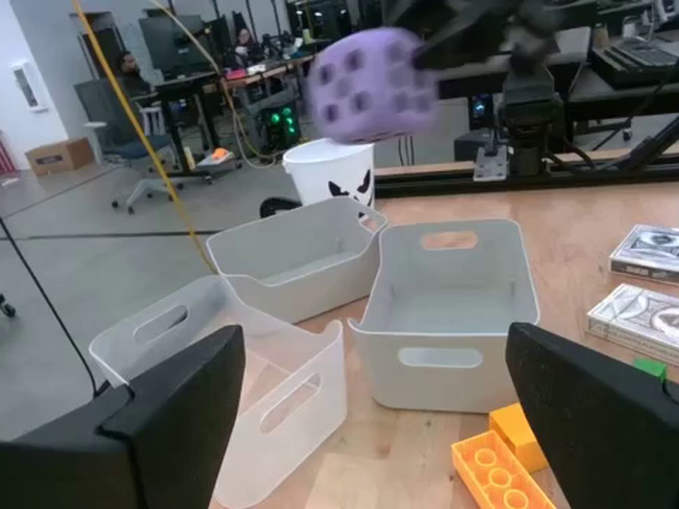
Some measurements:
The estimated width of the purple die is 10.5 centimetres.
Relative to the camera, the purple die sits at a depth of 36.4 centimetres.
